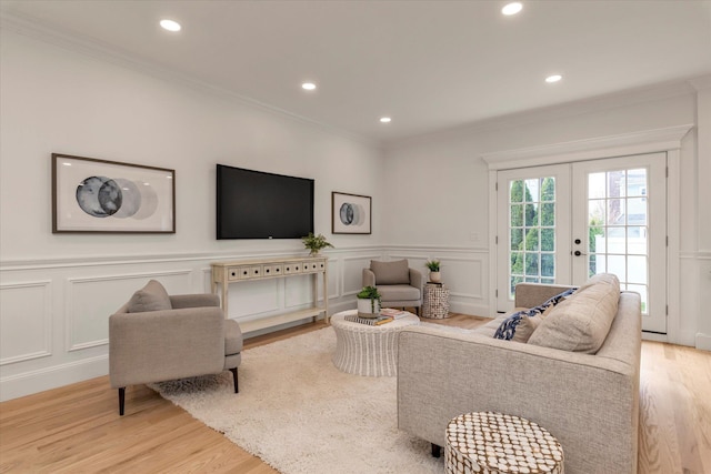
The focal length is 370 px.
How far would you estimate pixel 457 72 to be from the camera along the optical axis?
351 centimetres

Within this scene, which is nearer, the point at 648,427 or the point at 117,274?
the point at 648,427

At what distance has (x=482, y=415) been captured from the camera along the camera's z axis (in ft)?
5.10

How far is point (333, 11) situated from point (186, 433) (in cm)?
284

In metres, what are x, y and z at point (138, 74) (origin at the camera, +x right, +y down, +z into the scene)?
(-1.92, -1.44, 3.32)

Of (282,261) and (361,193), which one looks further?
(361,193)

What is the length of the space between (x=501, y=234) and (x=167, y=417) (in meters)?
4.35

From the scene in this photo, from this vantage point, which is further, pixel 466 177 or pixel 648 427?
pixel 466 177

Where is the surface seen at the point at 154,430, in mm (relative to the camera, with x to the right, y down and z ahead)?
(-1196, 1153, 2232)

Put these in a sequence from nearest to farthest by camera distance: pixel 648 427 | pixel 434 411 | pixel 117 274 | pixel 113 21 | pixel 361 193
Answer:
pixel 434 411 → pixel 648 427 → pixel 113 21 → pixel 117 274 → pixel 361 193

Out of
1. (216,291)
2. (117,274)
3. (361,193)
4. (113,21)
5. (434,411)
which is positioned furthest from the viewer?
(361,193)

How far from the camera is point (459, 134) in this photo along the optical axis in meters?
5.43

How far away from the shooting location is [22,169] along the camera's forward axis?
8.91 ft

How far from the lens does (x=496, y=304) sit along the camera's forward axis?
5.14m

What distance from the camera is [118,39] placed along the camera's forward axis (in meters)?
2.95

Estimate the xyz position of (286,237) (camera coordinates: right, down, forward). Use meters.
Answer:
(-0.85, 0.00, 4.59)

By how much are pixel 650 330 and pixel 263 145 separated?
15.7 ft

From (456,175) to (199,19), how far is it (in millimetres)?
3891

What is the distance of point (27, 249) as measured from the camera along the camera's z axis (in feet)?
8.98

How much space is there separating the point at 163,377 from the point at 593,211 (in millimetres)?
4669

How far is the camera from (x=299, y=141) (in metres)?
4.82

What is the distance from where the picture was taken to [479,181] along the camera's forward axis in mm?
5266

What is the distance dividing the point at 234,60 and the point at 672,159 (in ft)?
14.7
